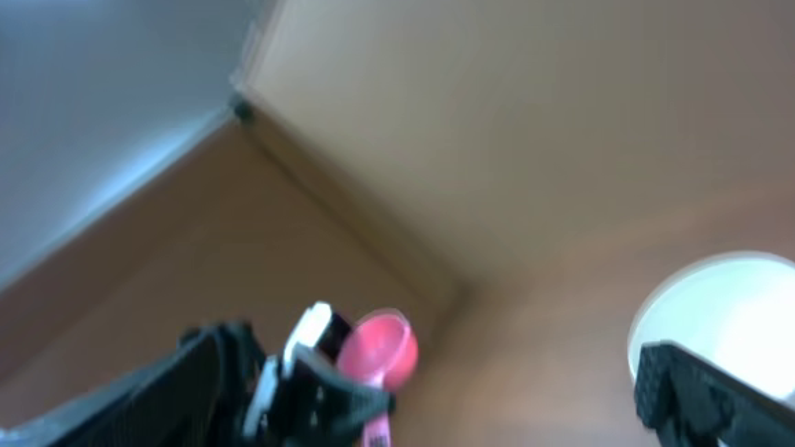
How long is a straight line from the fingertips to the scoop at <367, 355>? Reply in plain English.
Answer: Straight-line range from the fingertips to the scoop at <367, 355>: 36.2 centimetres.
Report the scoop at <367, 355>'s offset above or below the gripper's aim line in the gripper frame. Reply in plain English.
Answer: In the gripper's own frame, the vertical correction needed to align with the scoop at <367, 355> is 24.6 centimetres down.
